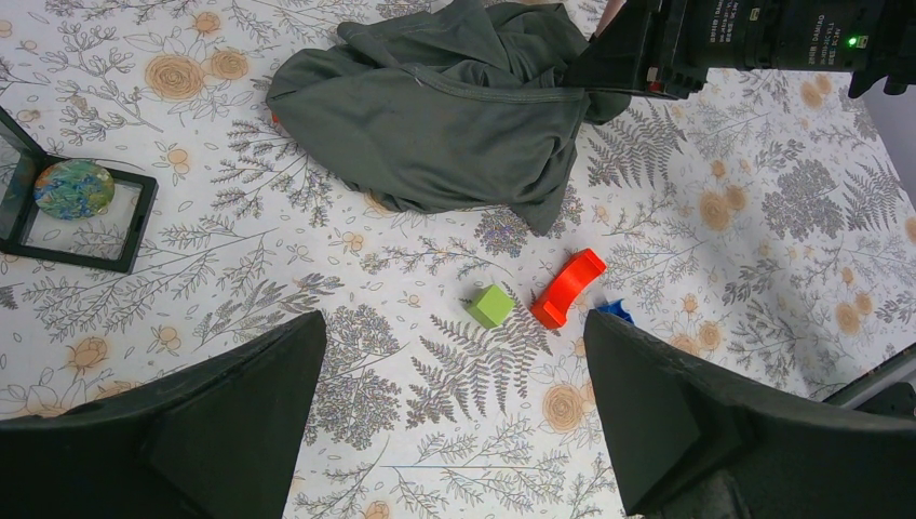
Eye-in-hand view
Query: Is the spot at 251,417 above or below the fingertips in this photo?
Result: Below.
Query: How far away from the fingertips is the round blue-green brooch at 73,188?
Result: 30 centimetres.
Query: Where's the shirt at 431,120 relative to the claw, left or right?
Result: Left.
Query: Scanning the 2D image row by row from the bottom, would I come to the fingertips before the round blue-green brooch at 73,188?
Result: Yes.
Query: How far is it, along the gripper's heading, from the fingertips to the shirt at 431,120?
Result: 25 centimetres.
